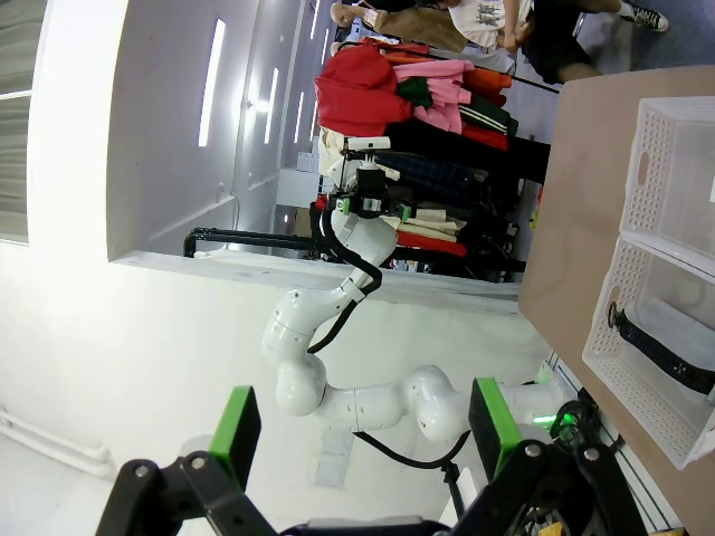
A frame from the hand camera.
Q1. Estimate how far from the lens the surface at (339,442) is. (Unit: feet) Leave out the unit.
A1. 7.2

Q2. Which of the surface at (517,448) and the surface at (453,198) is the camera farther from?
A2. surface at (453,198)

Q3. Could you tell me how far apart the surface at (339,442) and the surface at (517,448) really are (feet)? Leave out the unit.
A3. 7.5

Q4. distance from camera to the surface at (522,74) (feet)? Leave out the unit.
A4. 9.6

Q5. The surface at (593,472) vs the surface at (54,47): is the first one farther from the camera? (yes/no)
A5. No

Q6. Compute the depth of the surface at (225,49) in camera coordinates. (Unit: feet) Leave out the unit.
A6. 9.6

Q7. Let me check the distance from the surface at (54,47) to the surface at (593,472). (Unit: feet) Leave out the unit.
A7. 8.3

